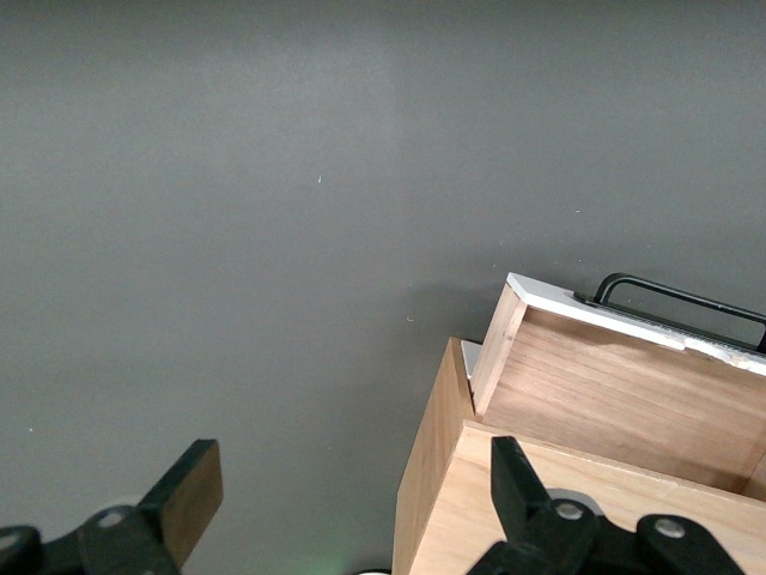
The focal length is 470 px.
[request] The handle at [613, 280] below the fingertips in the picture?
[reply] no
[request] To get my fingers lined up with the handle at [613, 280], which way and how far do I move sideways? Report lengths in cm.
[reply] right 21.1 cm
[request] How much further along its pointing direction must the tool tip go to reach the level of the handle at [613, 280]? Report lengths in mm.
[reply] 252 mm
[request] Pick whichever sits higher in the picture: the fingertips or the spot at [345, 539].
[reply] the fingertips
